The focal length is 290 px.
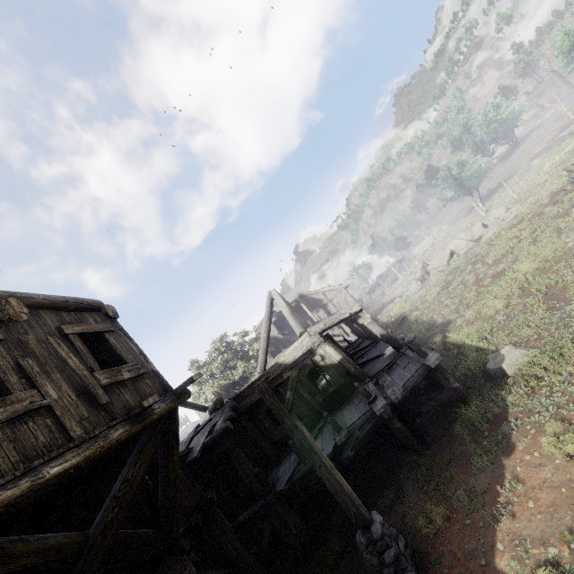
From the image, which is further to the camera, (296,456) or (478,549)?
(296,456)

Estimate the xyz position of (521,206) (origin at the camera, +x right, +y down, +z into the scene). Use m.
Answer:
(17.34, -5.93, 21.22)

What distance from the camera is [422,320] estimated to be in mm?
19062

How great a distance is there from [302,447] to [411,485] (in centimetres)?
419

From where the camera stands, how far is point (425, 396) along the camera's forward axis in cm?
1162

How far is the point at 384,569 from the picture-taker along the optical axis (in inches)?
216

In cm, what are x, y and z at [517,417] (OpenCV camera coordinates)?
(560, 318, 698)

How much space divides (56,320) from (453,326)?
1592 centimetres

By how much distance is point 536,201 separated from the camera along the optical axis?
59.4 ft

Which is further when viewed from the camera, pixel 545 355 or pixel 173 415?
pixel 545 355

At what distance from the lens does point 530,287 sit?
11.9 metres

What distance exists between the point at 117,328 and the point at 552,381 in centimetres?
1060

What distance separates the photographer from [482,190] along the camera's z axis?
215 feet

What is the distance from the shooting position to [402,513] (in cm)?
728

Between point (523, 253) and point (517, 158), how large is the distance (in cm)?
6333

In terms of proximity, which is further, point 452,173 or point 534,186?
point 452,173

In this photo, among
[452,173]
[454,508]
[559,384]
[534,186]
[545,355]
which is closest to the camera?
[454,508]

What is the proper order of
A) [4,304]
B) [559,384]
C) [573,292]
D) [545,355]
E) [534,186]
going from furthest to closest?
[534,186] → [573,292] → [545,355] → [559,384] → [4,304]

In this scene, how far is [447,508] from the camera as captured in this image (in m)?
6.34

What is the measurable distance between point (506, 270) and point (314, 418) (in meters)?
12.3

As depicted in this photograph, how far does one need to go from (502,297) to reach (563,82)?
241 feet

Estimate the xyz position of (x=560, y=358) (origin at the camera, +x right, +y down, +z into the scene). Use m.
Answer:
(6.85, 1.79, 7.20)

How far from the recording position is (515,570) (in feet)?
14.5
